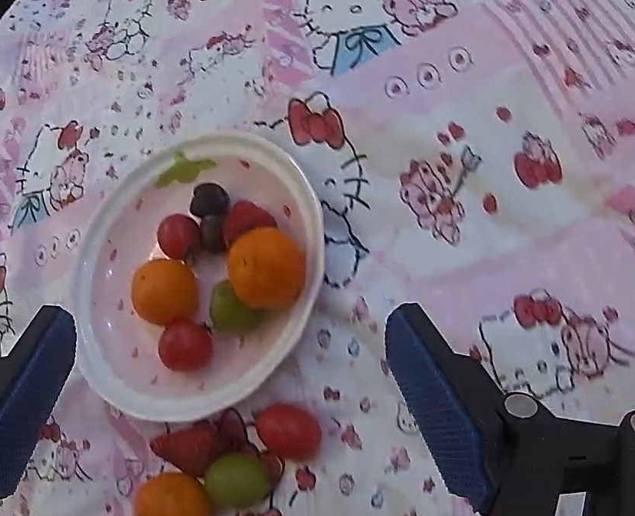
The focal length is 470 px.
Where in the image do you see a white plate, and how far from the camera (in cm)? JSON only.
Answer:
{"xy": [102, 290], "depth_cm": 33.2}

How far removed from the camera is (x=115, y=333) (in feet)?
1.045

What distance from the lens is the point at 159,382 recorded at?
0.942 ft

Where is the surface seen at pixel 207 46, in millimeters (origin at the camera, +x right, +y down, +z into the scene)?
(-94, -187, 383)

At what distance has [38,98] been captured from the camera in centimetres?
45.6

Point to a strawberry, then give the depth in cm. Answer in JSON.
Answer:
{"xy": [188, 445], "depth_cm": 24.2}

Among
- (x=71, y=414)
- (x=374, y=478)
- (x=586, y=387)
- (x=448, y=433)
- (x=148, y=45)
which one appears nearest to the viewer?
(x=448, y=433)

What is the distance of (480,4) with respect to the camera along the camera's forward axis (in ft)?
0.878

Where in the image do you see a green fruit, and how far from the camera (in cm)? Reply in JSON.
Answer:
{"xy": [237, 478], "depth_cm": 22.7}

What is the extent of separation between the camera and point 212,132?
0.321 metres

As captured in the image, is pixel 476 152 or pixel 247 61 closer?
pixel 476 152

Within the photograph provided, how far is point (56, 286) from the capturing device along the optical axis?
0.354 meters

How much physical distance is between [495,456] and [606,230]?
17.8 centimetres

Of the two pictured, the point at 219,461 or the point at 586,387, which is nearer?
the point at 586,387

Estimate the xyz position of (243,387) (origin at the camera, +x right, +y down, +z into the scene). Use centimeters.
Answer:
(-3.7, 7.0, 24.6)

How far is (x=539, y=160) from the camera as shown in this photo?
0.231 m

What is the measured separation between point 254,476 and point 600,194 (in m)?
0.225

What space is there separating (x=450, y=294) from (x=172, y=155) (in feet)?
0.737

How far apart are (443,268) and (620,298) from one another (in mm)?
95

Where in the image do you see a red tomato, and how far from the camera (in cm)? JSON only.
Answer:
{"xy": [288, 430], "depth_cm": 23.0}

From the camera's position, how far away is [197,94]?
0.356m
